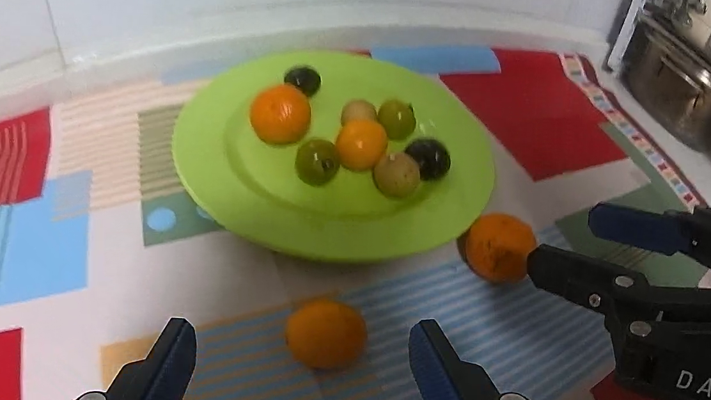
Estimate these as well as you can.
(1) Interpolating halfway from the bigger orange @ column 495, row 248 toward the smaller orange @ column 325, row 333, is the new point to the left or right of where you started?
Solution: Left
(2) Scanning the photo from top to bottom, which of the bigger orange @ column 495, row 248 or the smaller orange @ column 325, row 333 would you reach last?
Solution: The smaller orange
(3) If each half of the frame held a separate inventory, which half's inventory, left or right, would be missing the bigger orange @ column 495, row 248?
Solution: Left
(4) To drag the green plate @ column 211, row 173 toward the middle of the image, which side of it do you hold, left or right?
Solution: Right
